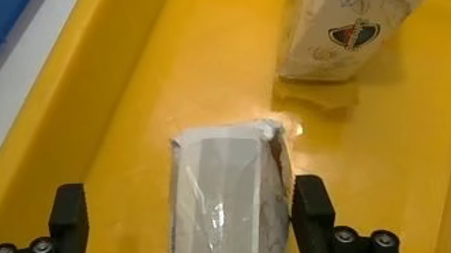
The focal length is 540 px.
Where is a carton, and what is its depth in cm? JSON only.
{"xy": [229, 226], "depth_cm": 14.6}
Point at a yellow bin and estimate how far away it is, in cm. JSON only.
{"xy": [439, 131], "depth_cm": 24.7}
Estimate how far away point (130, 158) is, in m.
0.257
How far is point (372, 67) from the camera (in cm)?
26.2
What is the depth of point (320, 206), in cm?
14.2
